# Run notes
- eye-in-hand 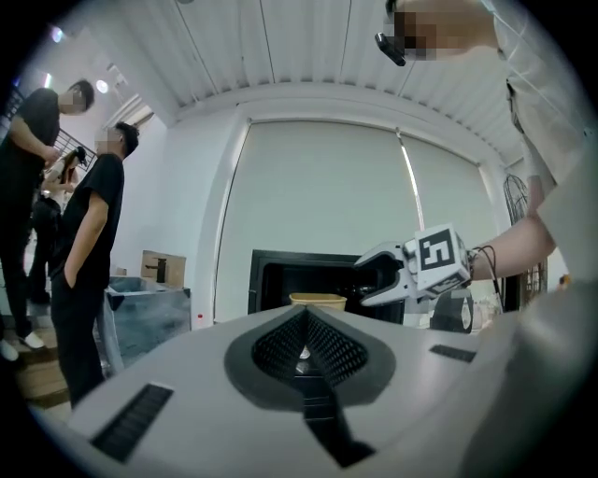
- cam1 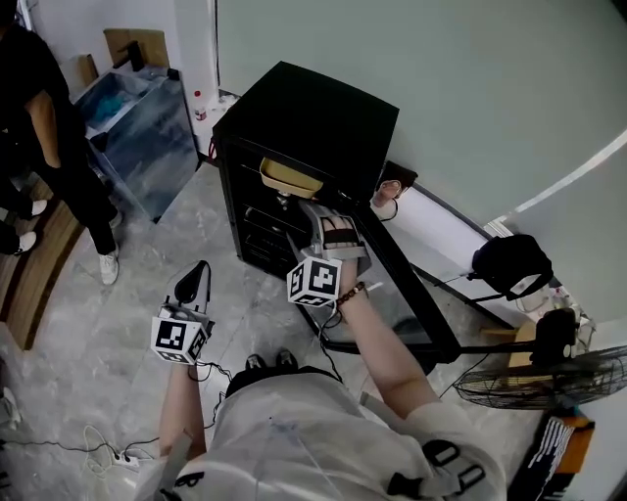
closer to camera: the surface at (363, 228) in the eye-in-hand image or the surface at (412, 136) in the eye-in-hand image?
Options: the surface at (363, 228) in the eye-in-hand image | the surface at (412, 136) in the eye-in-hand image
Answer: the surface at (363, 228) in the eye-in-hand image
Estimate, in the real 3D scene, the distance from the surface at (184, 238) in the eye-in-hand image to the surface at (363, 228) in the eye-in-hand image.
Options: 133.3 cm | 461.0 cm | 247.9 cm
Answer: 133.3 cm
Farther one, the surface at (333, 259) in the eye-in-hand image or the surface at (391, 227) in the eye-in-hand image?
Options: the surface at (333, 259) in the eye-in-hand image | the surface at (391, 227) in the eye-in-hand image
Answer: the surface at (391, 227) in the eye-in-hand image
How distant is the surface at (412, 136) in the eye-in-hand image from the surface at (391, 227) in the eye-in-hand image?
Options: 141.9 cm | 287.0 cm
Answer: 141.9 cm
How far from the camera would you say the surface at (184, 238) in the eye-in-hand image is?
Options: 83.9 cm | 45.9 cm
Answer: 83.9 cm
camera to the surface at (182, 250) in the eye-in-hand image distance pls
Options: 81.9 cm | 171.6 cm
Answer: 81.9 cm
